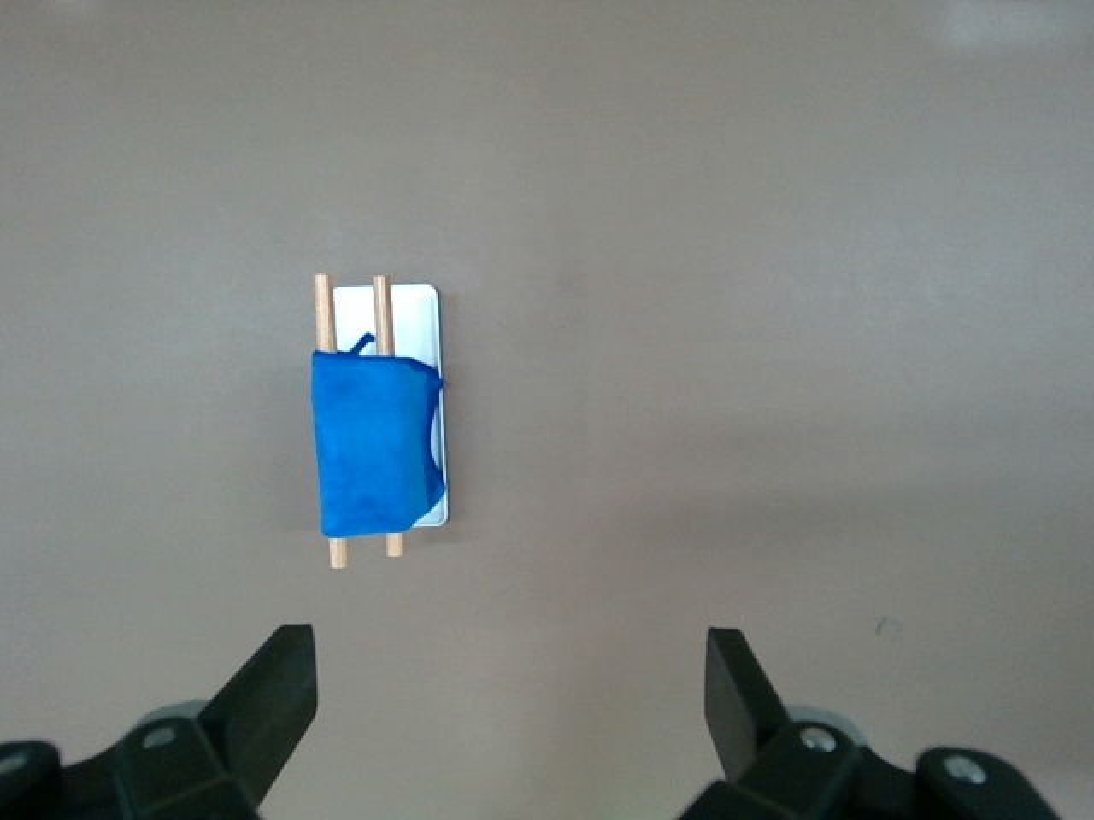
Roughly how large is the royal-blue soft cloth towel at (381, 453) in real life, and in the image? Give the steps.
True size ~ 14.8 cm
Edges: (374, 355), (387, 531)
Apparent size = sqrt((387 - 374)**2 + (531 - 355)**2) = 176 px
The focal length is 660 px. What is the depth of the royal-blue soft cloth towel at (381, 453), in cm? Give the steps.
Depth = focal length * true size / apparent size = 660 * 14.8 / 176 = 55.5 cm
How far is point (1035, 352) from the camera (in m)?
0.67
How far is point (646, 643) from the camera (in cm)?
68.5
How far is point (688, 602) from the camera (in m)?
0.68
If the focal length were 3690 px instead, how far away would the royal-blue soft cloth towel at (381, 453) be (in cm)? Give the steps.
Depth = focal length * true size / apparent size = 3690 * 14.8 / 176 = 310.3 cm
